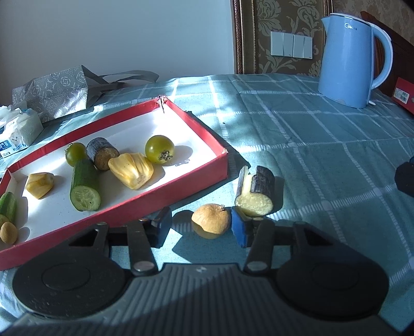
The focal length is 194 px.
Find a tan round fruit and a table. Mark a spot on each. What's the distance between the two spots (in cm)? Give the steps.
Tan round fruit: pixel (211, 218), depth ≈ 14.2 cm
Table: pixel (323, 160), depth ≈ 21.4 cm
Offset in the image plane ≈ 15.7 cm
Depth offset = 21.4 − 14.2 = 7.2 cm
Total distance = √(offset in the image plane² + depth offset²) = √(15.7² + 7.2²) = 17.3 cm
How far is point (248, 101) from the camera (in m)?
0.363
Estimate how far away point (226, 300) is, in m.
0.044
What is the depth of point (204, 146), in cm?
23.0
